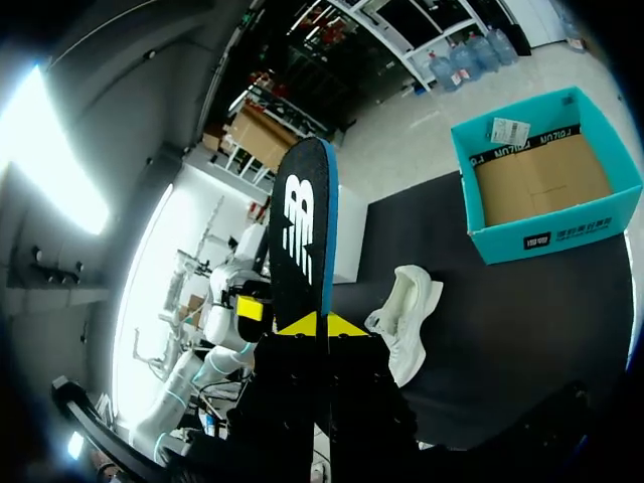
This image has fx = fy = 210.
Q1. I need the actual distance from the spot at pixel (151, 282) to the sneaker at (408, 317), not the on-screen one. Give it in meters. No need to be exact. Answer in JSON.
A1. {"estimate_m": 5.0}

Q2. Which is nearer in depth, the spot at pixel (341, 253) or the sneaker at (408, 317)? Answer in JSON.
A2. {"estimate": "sneaker at (408, 317)"}

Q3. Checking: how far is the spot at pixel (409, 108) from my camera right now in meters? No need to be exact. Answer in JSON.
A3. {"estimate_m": 2.2}

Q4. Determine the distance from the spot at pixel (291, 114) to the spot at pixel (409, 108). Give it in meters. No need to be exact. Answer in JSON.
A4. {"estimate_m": 1.9}

